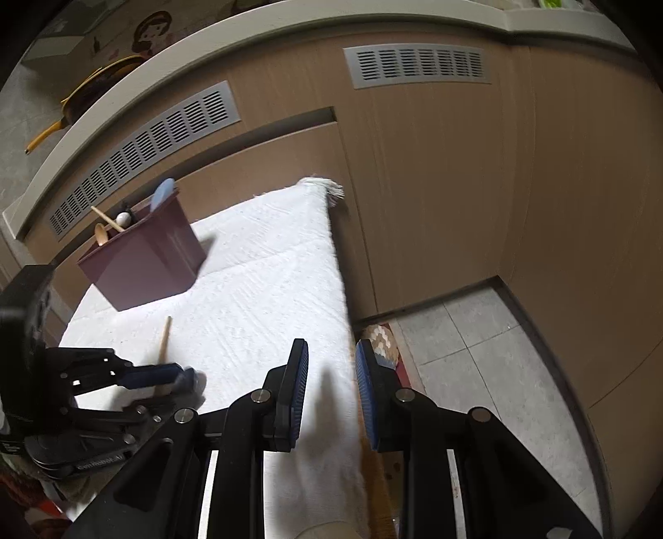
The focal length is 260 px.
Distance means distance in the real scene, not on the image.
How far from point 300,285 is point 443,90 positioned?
438 mm

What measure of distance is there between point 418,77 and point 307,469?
1.756 feet

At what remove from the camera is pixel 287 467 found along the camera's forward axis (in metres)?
0.120

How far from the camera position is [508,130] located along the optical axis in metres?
0.383

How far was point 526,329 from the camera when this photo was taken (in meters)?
0.629

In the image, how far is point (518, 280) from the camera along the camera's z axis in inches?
22.94

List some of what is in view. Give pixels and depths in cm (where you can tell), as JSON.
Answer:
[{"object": "blue-headed utensil", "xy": [163, 194], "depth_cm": 25.4}, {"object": "wooden spoon", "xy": [100, 234]}]

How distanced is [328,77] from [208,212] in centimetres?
32.8

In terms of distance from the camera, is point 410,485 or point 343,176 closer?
point 410,485

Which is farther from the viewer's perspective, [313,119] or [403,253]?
[403,253]

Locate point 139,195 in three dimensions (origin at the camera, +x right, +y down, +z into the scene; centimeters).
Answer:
(-38.6, -17.3, 38.9)

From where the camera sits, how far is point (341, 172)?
43.3cm

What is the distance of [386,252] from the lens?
1.865ft

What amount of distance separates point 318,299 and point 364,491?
0.493ft

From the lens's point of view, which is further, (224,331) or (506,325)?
(506,325)

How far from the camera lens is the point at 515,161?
43.2 cm

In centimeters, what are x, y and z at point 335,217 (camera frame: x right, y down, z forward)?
(1.1, -12.6, 49.4)

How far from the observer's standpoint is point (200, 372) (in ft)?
0.613
